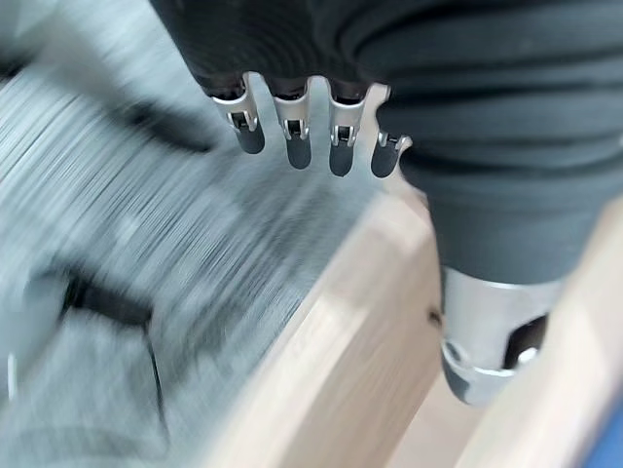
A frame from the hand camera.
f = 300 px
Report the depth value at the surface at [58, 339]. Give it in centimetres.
51.1 cm

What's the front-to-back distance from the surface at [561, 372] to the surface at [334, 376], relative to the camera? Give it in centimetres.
38.1 cm

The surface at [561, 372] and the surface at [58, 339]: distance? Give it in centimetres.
68.6 cm

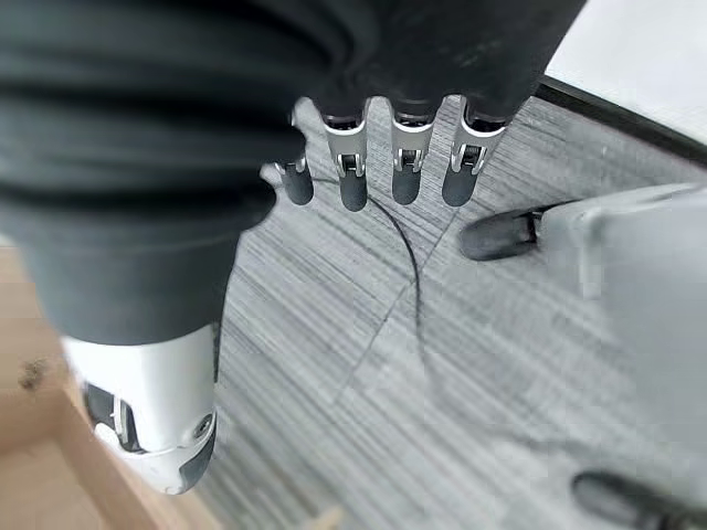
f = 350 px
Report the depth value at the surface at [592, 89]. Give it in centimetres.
44.3 cm

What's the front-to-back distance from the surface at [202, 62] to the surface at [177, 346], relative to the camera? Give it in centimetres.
2.4 cm

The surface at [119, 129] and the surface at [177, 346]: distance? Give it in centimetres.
3.8 cm

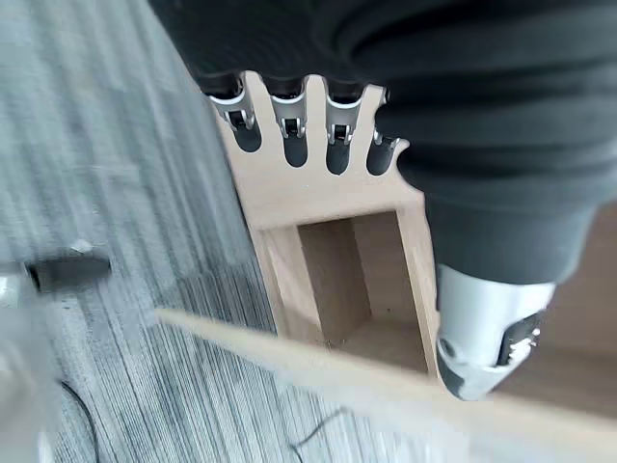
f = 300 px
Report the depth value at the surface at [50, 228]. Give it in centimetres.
51.8 cm

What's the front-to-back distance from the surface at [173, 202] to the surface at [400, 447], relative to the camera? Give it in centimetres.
50.3 cm

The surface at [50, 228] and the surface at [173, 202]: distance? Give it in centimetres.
21.3 cm

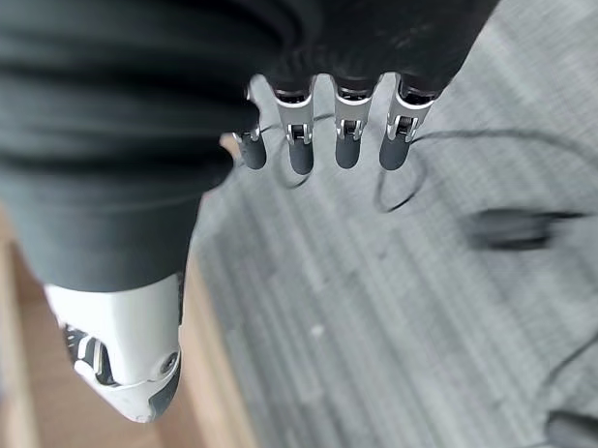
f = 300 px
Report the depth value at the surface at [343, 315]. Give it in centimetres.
69.7 cm

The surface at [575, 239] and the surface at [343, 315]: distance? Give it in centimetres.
43.2 cm

